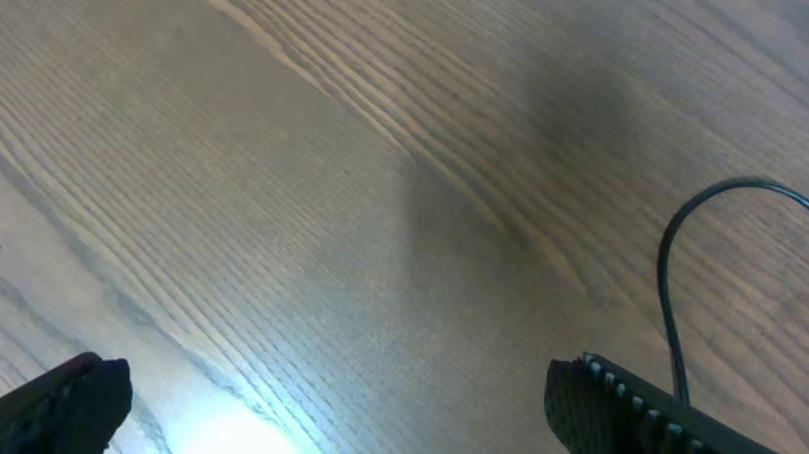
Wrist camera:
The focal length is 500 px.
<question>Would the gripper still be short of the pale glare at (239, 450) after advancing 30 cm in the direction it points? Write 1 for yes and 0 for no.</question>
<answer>0</answer>
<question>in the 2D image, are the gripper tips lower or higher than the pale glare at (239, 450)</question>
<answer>The gripper tips are higher in the 2D image.</answer>
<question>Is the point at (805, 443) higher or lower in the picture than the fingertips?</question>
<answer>In the picture, the point at (805, 443) appears lower than the fingertips.</answer>
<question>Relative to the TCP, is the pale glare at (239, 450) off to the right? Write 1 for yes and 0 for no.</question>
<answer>0</answer>
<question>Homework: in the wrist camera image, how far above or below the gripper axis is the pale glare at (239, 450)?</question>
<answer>19.1 cm down in the wrist view.</answer>
